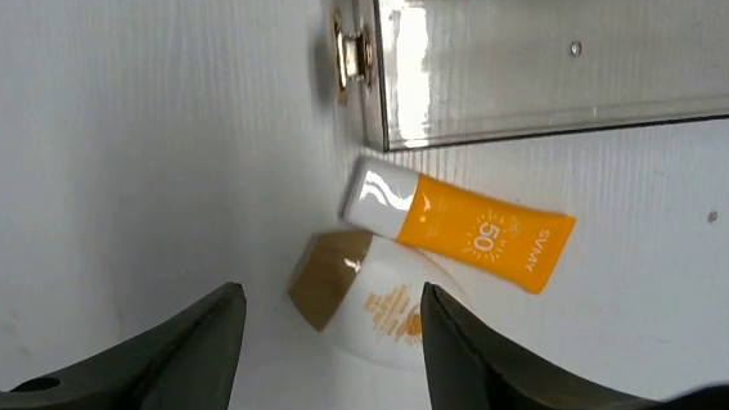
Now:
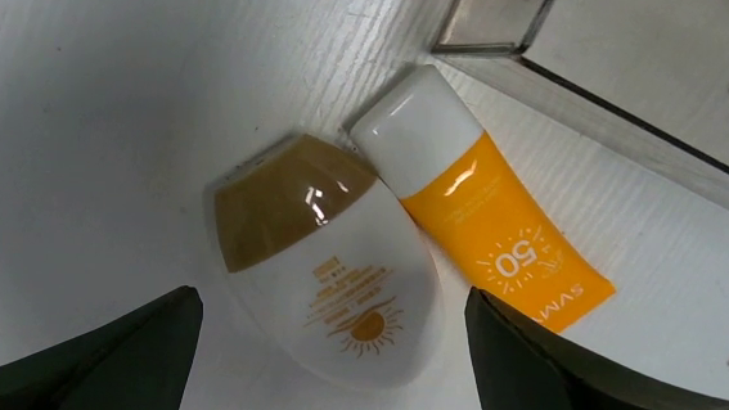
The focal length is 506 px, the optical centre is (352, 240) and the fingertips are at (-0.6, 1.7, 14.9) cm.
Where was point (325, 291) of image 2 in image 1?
[377, 315]
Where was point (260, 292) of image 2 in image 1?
[343, 334]
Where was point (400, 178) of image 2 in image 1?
[386, 228]
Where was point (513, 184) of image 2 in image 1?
[456, 194]
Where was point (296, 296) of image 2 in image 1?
[363, 326]
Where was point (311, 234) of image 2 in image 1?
[351, 287]
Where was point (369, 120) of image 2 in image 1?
[350, 206]
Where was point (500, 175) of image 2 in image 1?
[443, 195]
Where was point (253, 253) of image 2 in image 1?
[326, 314]
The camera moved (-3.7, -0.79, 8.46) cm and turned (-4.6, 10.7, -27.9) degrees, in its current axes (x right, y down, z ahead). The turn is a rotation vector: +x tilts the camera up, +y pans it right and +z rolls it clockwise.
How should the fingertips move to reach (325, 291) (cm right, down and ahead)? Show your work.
Same point in image 1: (377, 315)
Lens distortion: small
Without the rotation = (377, 315) rotated by (4.6, -10.7, 27.9) degrees = (257, 256)
Parallax in x = 257 - 325 = -68 px
Pixels from centre = 257 - 352 = -95 px
Depth = (focal length * move right - pixels from centre * move ahead) / parallax = (506 * (-3.7) - (-95) * 8.46) / (-68) = (-1872.2 - (-803.7)) / (-68) = -1068.5 / (-68) = 15.7 cm
Right of the camera = (x - centre x) * depth / focal length = (325 - 352) * 15.7 / 506 = -0.8 cm
Down from the camera = (y - centre y) * depth / focal length = (291 - 240) * 15.7 / 506 = 1.6 cm
From the fingertips = (right, down, depth) - fingertips = (-0.8, 1.6, 15.7) - (-0.6, 1.7, 14.9) = (-0.2, -0.1, 0.8) cm
Would closing now pinch that exact spot? maybe
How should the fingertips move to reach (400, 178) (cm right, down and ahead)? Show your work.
Same point in image 1: (386, 228)
Lens distortion: small
Without the rotation = (386, 228) rotated by (4.6, -10.7, 27.9) degrees = (306, 183)
Parallax in x = 306 - 400 = -94 px
Pixels from centre = 306 - 352 = -46 px
Depth = (focal length * move right - pixels from centre * move ahead) / parallax = (506 * (-3.7) - (-46) * 8.46) / (-94) = (-1872.2 - (-389.16)) / (-94) = -1483.04 / (-94) = 15.8 cm
Right of the camera = (x - centre x) * depth / focal length = (400 - 352) * 15.8 / 506 = 1.5 cm
Down from the camera = (y - centre y) * depth / focal length = (178 - 240) * 15.8 / 506 = -1.9 cm
From the fingertips = (right, down, depth) - fingertips = (1.5, -1.9, 15.8) - (-0.6, 1.7, 14.9) = (2.1, -3.6, 0.9) cm
Would closing now pinch that exact spot? no
